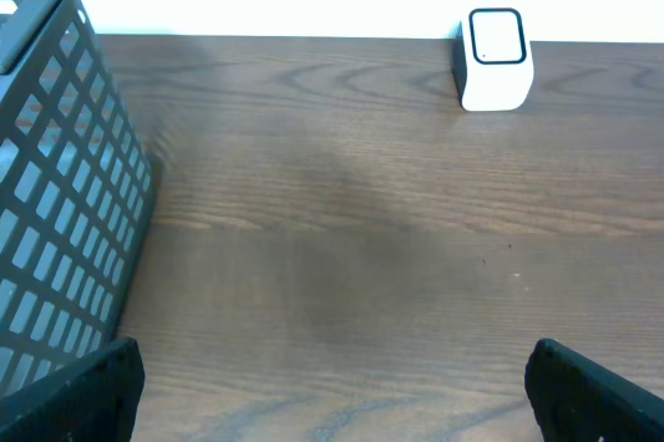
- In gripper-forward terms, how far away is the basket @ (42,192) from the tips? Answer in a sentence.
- Counting only the direction the gripper points, the basket @ (42,192) is ahead of the jaw tips by 18.0 cm.
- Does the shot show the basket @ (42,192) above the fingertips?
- Yes.
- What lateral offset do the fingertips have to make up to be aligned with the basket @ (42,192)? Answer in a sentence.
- I need to move sideways to line up with the basket @ (42,192), and the move is 19.6 cm to the left.
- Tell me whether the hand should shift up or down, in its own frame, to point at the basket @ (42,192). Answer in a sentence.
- To aim directly at the basket @ (42,192), the end effector must shift, in its own frame, down.
